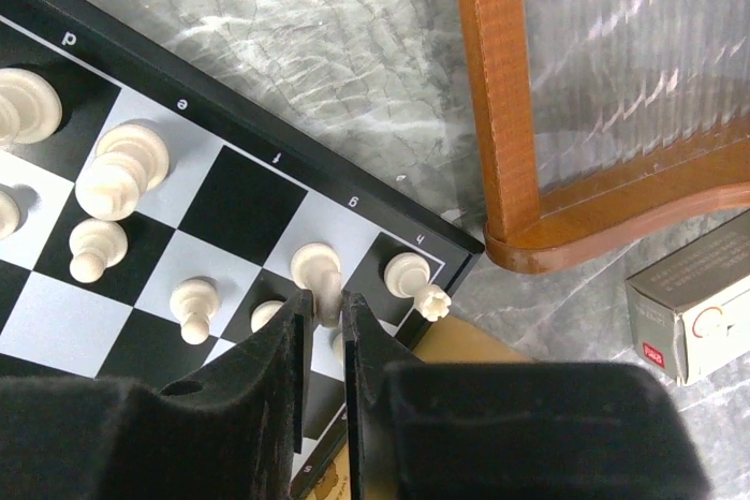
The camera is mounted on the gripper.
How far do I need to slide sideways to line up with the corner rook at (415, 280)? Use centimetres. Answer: For the corner rook at (415, 280): 3.1 cm right.
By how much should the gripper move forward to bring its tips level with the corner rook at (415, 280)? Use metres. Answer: About 0.018 m, forward only.
